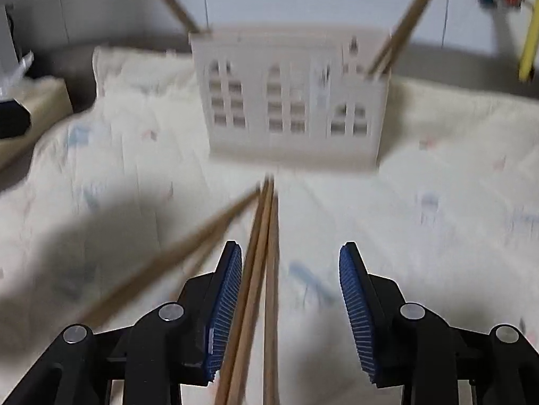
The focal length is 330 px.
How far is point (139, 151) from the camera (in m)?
0.390
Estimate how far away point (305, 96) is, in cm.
30.1
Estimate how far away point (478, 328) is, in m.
0.191
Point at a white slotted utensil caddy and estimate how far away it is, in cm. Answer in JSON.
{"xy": [293, 100], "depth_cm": 30.6}
